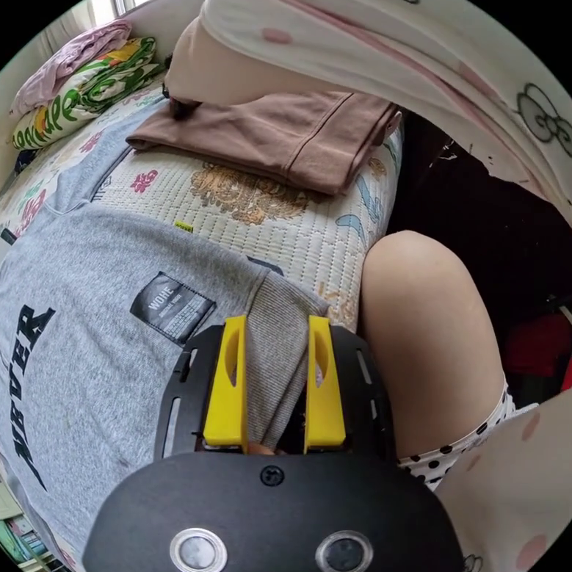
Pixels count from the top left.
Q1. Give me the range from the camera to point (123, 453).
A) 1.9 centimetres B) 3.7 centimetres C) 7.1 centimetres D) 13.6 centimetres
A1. D

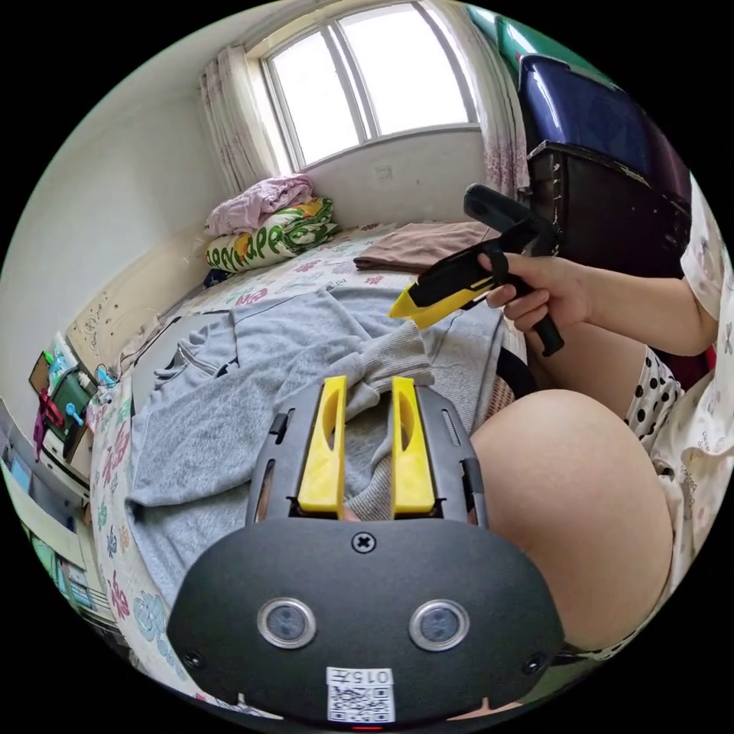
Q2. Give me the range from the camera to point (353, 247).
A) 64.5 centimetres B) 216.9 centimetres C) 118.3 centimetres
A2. C

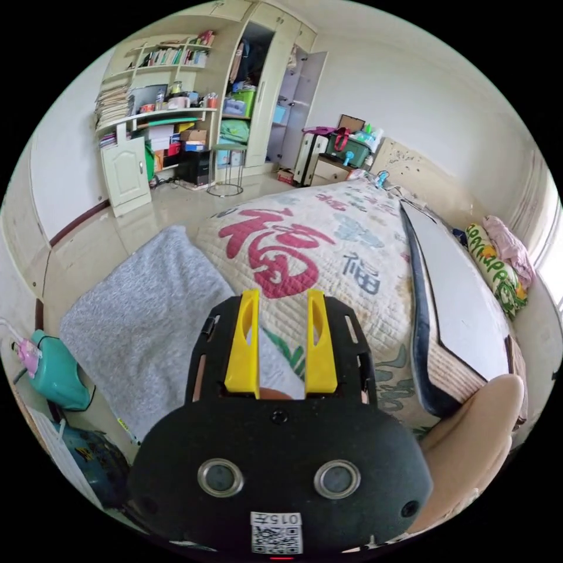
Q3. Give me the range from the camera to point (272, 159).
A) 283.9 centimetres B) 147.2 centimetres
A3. A

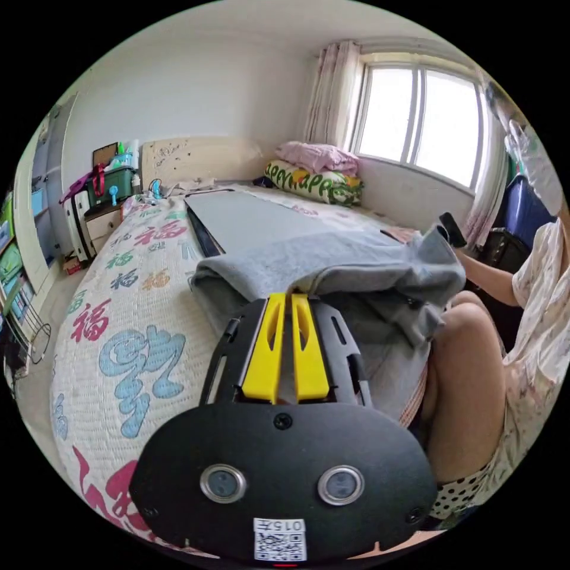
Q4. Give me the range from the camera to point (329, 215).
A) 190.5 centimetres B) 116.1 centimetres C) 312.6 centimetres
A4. B

